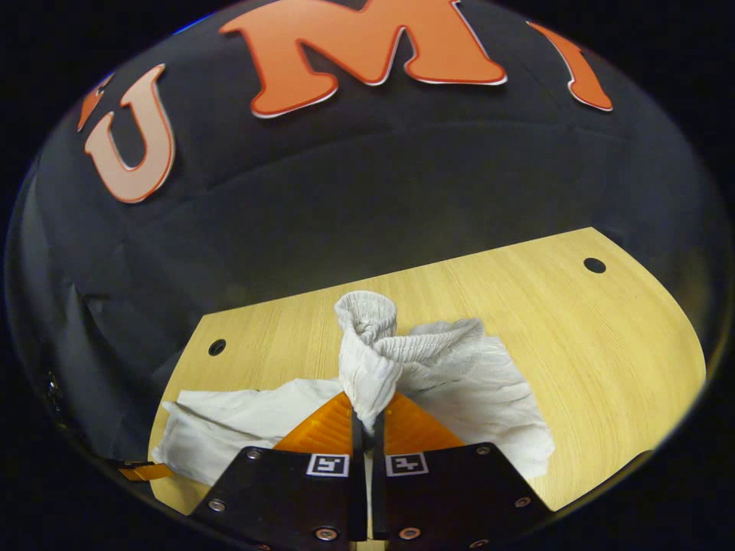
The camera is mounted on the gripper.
20 centimetres — is the spot at pixel [522, 315] closer than that to the camera?
A: No
B: Yes
=> A: No
20 centimetres — is the spot at pixel [448, 133] closer than that to the camera?
A: No
B: Yes
=> A: No
90 centimetres — is the spot at pixel [220, 219] closer than that to the camera?
A: No
B: Yes
=> B: Yes
